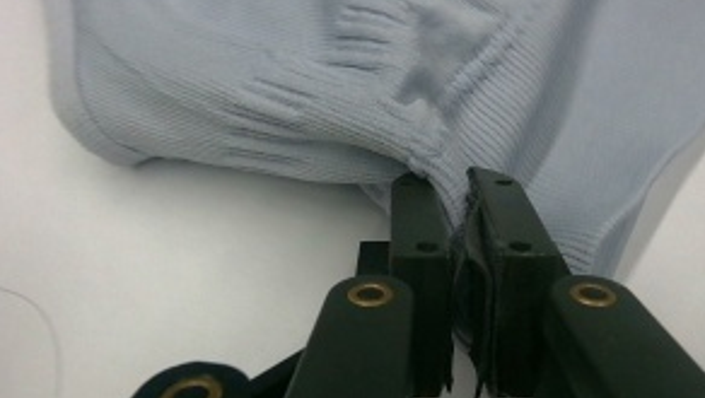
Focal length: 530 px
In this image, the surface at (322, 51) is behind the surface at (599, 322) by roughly 7.4 centimeters.
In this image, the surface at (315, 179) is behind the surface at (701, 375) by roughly 6.7 centimeters.
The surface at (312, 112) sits 11.9 centimeters from the camera.
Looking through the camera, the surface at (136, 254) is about 13.7 centimeters away.
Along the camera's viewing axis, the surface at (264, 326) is 11.9 centimeters out.
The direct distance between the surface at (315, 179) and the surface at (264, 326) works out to 3.5 centimeters.
